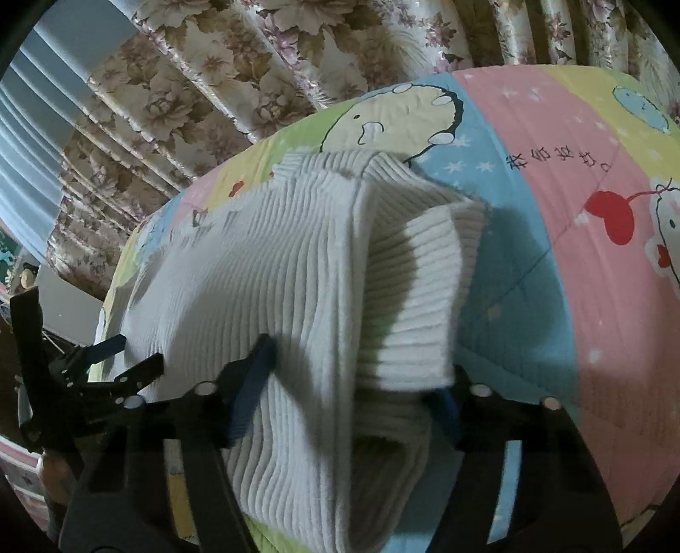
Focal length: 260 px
What distance separates the point at pixel (417, 306) from the camera (inches)?
3.6 in

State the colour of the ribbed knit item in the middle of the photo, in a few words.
Off-white or light grey

How far away from the viewer does the quilt at pixel (553, 213) sit (inches)?
4.2 in

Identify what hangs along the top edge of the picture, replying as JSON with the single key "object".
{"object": "floral curtain"}

How far back from the point at (511, 465) is the point at (260, 210) along the optical axis (inches)?
5.1 in

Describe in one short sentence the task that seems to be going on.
A ribbed knit garment is being folded on a bed using grippers.

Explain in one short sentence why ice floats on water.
Ice is less dense than liquid water, so it floats.

